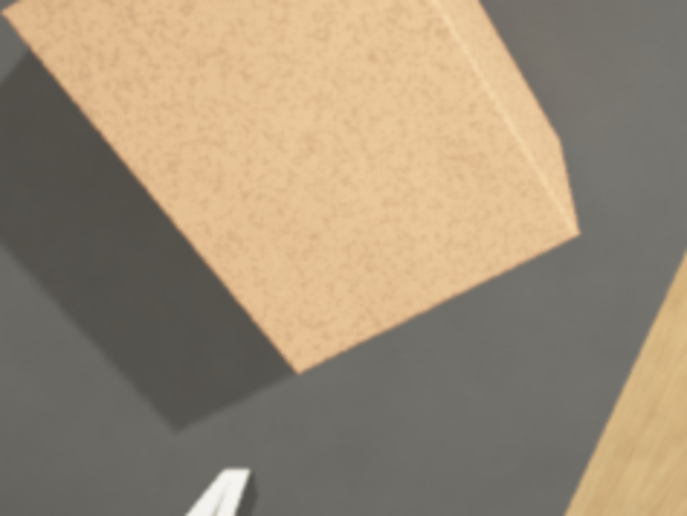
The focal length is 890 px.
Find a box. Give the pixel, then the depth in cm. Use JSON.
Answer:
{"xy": [311, 91], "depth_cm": 16.4}

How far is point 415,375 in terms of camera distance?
25.6cm

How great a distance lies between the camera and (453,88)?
15.9cm

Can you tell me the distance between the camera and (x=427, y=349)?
0.250 m

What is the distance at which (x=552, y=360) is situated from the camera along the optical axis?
24.7 centimetres

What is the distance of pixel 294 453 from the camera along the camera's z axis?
10.83 inches
